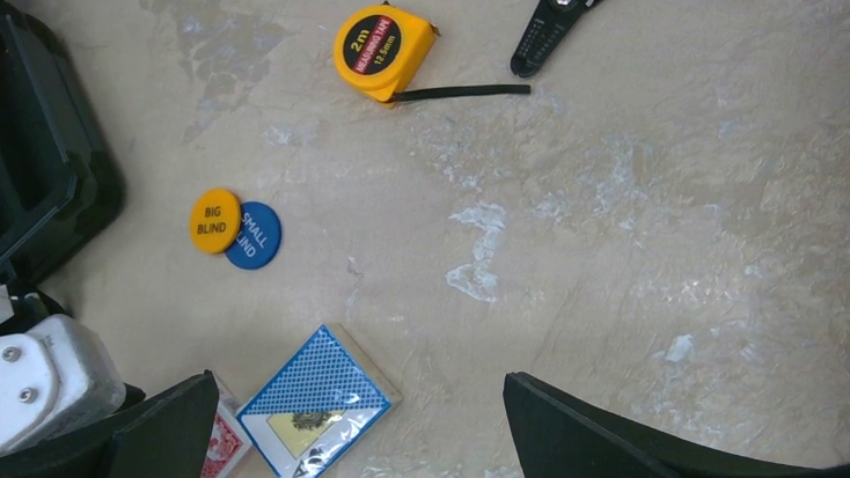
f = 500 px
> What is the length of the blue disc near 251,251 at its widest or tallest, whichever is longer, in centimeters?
4.7
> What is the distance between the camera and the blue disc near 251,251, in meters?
0.359
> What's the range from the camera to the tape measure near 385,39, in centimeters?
31.7
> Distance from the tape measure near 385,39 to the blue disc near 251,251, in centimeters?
16.8
